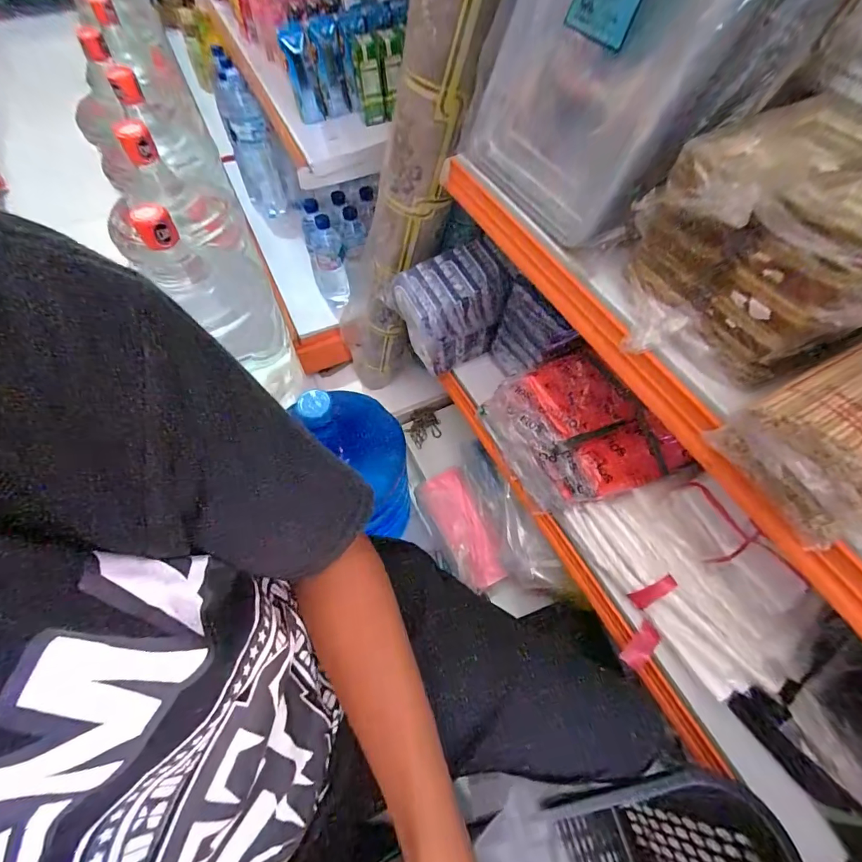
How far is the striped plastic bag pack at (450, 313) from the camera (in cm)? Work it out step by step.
Edges: (406, 328), (511, 278)
Physical span ≈ 20.9 cm
Span in the image = sqrt((511 - 406)^2 + (328 - 278)^2) = 116 px
Focal length ≈ 410 px
Depth = focal length * physical span / span in the image = 410 * 20.9 / 116 = 73.9 cm
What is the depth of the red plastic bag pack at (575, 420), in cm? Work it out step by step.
Edges: (521, 483), (657, 418)
Physical span ≈ 23.5 cm
Span in the image = sqrt((657 - 521)^2 + (483 - 418)^2) = 151 px
Depth = focal length * physical span / span in the image = 410 * 23.5 / 151 = 63.8 cm
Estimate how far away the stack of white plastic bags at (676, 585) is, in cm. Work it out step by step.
Edges: (604, 499), (778, 692)
Physical span ≈ 32.7 cm
Span in the image = sqrt((778 - 604)^2 + (692 - 499)^2) = 260 px
Depth = focal length * physical span / span in the image = 410 * 32.7 / 260 = 51.6 cm
